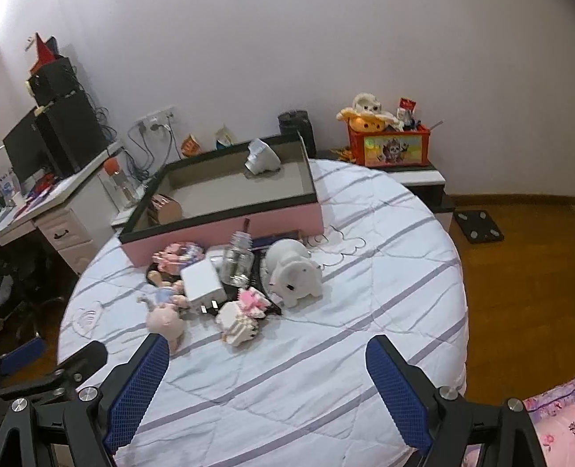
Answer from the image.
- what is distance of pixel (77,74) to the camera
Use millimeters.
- I'd estimate 939 millimeters.
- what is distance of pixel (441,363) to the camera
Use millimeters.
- I'd estimate 191 millimeters.
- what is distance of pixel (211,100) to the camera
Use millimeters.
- I'd estimate 1136 millimeters.
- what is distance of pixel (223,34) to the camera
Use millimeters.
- I'd estimate 934 millimeters.
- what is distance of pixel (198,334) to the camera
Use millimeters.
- I'd estimate 259 millimeters.
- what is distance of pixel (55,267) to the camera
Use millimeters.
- I'd estimate 1540 millimeters.
